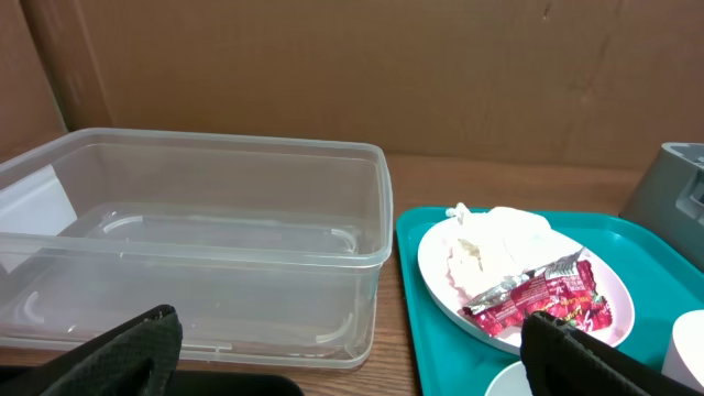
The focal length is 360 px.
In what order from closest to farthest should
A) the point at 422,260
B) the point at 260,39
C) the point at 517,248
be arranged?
the point at 422,260, the point at 517,248, the point at 260,39

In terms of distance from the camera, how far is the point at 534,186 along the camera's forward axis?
0.536 m

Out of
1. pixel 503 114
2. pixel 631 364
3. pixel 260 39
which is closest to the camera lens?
pixel 631 364

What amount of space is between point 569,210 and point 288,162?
38.0 cm

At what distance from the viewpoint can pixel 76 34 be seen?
0.531m

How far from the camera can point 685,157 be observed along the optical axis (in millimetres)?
396

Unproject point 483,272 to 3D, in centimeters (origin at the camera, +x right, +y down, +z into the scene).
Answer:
(12.9, 7.2, 35.4)

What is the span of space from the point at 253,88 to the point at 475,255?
0.416 meters

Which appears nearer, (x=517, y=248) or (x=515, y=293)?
(x=515, y=293)

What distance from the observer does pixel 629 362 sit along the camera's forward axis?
0.066 meters

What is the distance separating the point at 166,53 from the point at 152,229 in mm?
300

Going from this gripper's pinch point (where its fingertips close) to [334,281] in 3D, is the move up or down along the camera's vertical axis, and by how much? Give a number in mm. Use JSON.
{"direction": "down", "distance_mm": 22}

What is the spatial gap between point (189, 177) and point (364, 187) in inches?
7.47

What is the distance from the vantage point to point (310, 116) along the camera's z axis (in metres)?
0.583

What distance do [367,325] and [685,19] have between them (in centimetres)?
61.6

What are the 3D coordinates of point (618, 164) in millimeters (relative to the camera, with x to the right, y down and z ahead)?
(455, -60, 607)

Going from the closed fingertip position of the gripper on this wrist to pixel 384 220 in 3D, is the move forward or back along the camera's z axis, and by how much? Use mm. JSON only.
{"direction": "forward", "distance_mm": 163}

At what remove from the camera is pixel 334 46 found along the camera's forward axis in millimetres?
529

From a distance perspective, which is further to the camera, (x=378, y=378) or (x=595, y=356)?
(x=378, y=378)

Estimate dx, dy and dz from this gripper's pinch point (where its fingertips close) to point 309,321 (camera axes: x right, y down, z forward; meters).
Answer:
(-0.034, 0.063, 0.188)

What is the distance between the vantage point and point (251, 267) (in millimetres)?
212

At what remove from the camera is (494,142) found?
59.5cm

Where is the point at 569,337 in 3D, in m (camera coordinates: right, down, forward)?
(0.047, 0.030, 0.077)

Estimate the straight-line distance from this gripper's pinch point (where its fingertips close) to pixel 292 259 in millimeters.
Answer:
122

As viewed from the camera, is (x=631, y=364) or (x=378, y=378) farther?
(x=378, y=378)

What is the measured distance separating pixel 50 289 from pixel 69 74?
1.497ft

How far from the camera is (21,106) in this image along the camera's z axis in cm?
51.6
